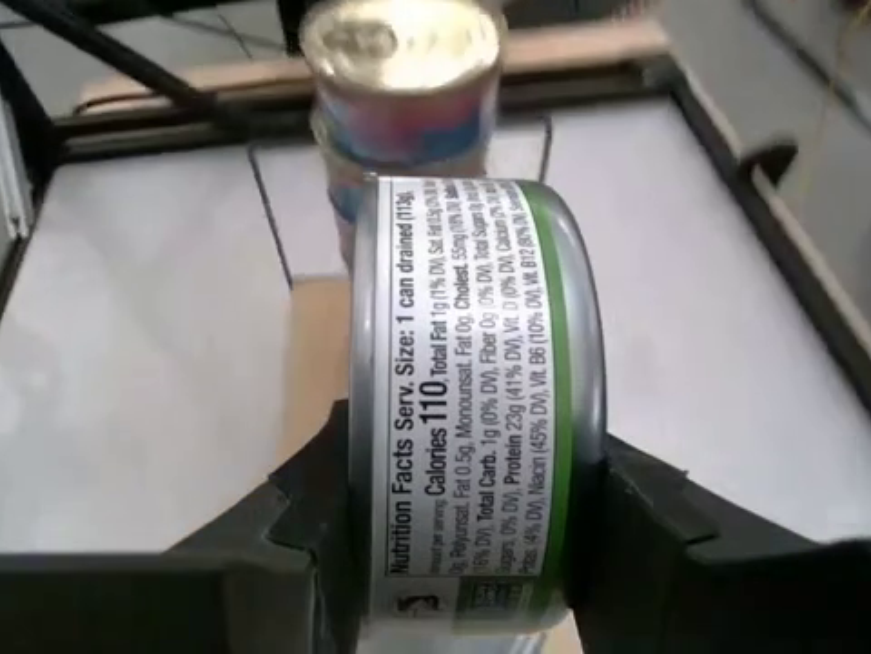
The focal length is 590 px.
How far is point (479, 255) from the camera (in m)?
0.085
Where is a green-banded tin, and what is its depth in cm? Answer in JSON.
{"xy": [478, 369], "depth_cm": 7.7}
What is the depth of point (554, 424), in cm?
7.7
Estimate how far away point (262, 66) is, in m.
0.762
